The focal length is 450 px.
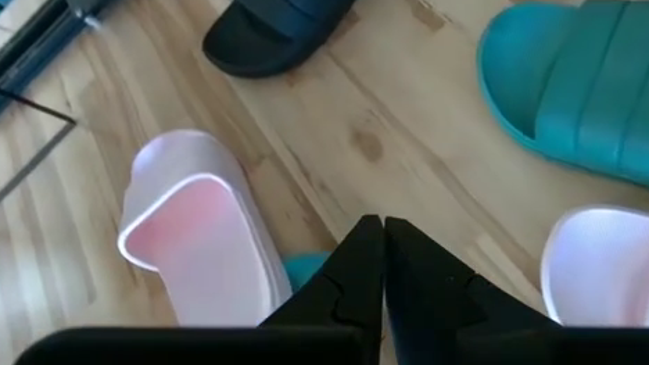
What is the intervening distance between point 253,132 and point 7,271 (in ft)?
1.078

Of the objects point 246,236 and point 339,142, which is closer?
point 246,236

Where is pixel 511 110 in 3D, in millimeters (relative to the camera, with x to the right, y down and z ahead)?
(121, -47, 282)

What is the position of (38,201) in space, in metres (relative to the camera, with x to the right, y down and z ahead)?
(-0.319, 0.021, 0.516)

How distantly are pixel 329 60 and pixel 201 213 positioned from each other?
0.167m

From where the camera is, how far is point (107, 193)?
46.8 cm

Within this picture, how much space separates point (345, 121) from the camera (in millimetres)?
365

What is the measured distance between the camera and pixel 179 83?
46.4cm

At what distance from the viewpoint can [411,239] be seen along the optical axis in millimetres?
90

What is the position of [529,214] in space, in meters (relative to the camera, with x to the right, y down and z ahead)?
(0.132, 0.021, 0.285)

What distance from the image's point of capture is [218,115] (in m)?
0.429

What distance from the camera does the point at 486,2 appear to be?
0.336 meters

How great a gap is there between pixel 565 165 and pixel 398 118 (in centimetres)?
12.3

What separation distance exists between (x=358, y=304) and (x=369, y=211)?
0.273 metres

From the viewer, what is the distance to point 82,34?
570 mm

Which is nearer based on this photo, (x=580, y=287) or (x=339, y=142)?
(x=580, y=287)

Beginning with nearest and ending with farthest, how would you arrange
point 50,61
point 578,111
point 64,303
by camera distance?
point 578,111 → point 64,303 → point 50,61

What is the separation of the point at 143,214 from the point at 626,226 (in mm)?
313

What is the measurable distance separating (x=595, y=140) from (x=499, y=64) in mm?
84

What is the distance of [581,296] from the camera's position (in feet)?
0.785

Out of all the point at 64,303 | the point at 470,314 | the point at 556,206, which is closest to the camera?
the point at 470,314

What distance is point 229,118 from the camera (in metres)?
0.422

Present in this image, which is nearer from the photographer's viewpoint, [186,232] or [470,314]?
[470,314]
